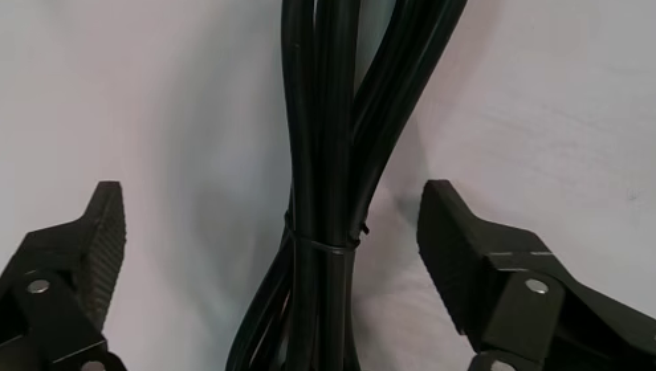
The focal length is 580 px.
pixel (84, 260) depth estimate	12.1 cm
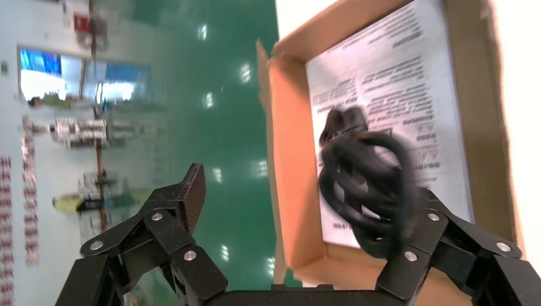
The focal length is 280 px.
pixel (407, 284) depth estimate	7.6 cm
